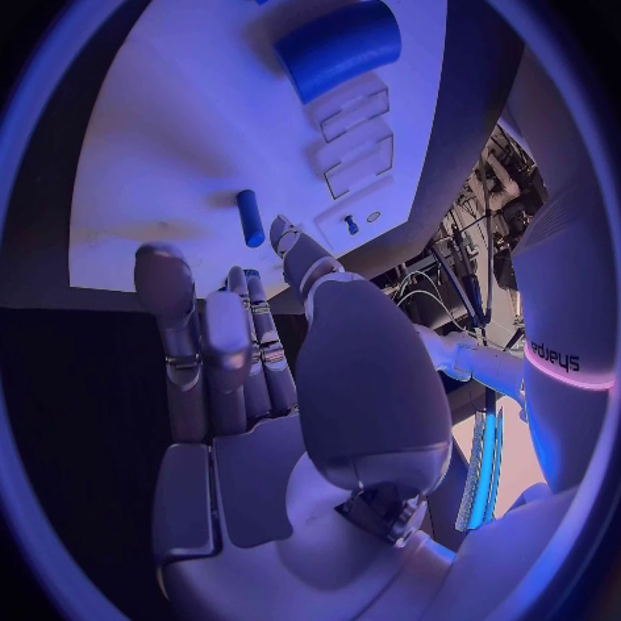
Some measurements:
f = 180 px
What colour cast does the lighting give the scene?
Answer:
Blue-violet
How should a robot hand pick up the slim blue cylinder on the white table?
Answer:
Pinch it gently across its sides with the thumb and a finger so it doesn't roll away.
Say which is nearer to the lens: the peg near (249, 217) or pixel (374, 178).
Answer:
That's the peg near (249, 217).
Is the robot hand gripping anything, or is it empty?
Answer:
It is empty
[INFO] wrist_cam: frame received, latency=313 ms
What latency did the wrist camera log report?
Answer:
313 ms
